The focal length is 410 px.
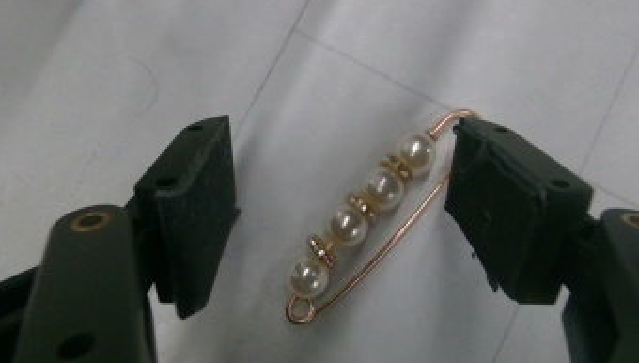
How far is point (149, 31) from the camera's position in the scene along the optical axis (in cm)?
11.8

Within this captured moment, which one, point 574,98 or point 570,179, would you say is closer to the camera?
point 570,179

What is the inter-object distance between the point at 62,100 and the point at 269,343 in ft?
0.30

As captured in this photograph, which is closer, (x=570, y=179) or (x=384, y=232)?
(x=570, y=179)

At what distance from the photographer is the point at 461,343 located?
4.46 inches

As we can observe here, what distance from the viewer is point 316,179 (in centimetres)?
11.6

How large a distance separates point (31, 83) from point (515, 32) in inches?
5.58

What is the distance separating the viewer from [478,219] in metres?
0.09

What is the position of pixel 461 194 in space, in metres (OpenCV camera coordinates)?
(0.034, 0.003, 0.099)

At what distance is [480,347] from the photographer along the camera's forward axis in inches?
4.46

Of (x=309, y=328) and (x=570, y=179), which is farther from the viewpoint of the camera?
(x=309, y=328)

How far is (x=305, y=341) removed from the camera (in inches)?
4.41

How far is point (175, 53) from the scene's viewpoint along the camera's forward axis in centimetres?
11.7

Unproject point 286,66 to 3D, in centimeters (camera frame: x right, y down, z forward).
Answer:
(-1.0, -3.3, 11.8)

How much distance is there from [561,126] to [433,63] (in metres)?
0.04

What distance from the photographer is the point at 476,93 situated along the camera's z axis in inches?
4.68

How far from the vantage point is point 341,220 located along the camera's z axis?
0.11m

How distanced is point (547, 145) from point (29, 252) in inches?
5.92

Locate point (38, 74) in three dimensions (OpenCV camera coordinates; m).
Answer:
(-0.081, -0.031, 0.116)

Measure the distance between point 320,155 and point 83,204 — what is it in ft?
0.22

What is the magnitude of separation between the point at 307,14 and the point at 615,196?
4.09 inches
